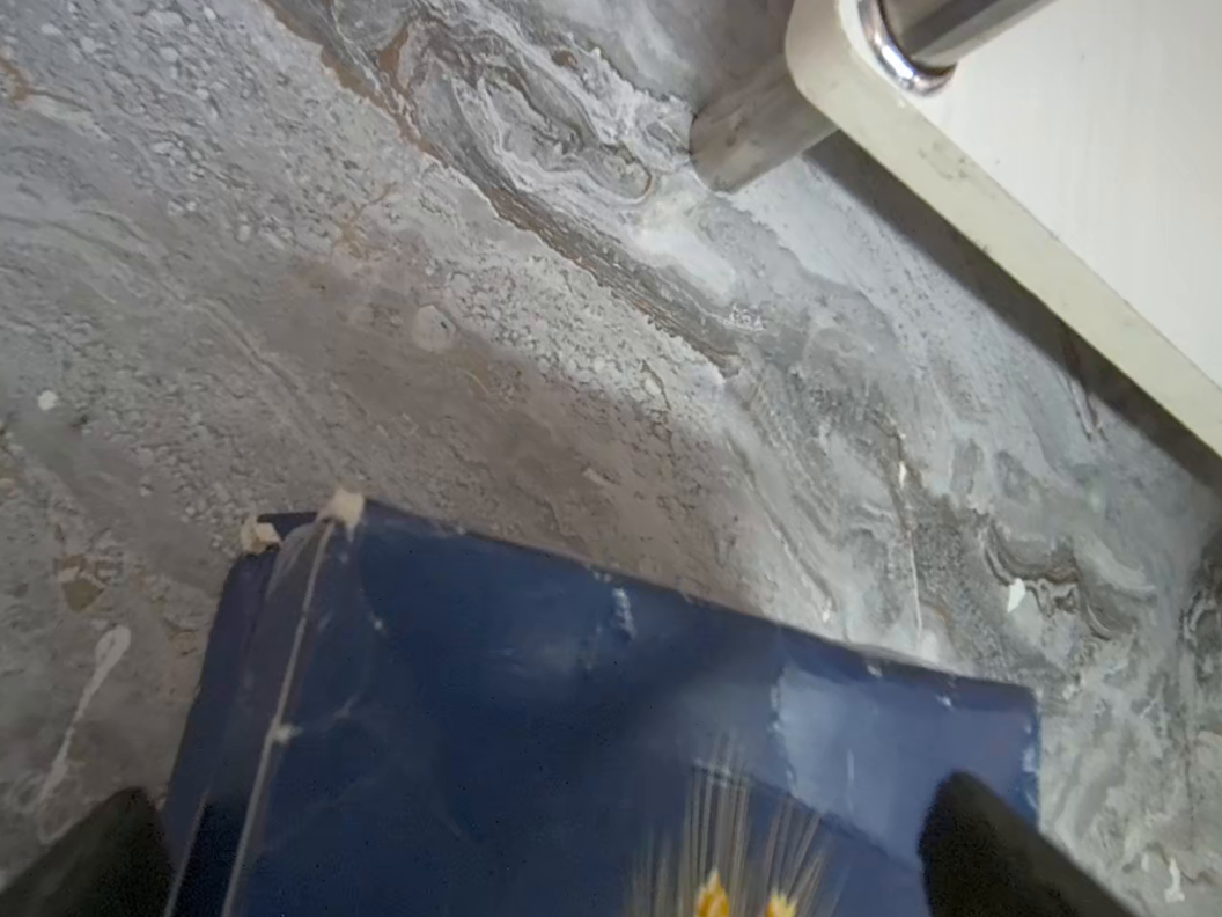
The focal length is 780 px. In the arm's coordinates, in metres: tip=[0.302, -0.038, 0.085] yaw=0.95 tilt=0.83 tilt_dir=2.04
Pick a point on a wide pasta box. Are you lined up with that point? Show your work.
Wide pasta box: at (544, 814)
Where the gripper would land if lowered vertically: (513, 820)
Offset right in the image ≈ 0.004 m
Offset up in the image ≈ 0.000 m
Image right, in the arm's axes = (cos(yaw), sin(yaw)) = (cos(0.95), sin(0.95)) = (0.582, 0.813)
Image up, in the arm's axes = (-sin(yaw), cos(yaw)) = (-0.813, 0.582)
Move = offset right × image right + offset up × image up = 0.004 × (0.582, 0.813) + 0.000 × (-0.813, 0.582) = (0.002, 0.003) m
New position = tip + move = (0.302, -0.038) + (0.002, 0.003) = (0.304, -0.035) m
Distance to move = √(0.002² + 0.003²) = 0.004 m
Lined up (within 0.02 m)? 0.004 < 0.02, so yes
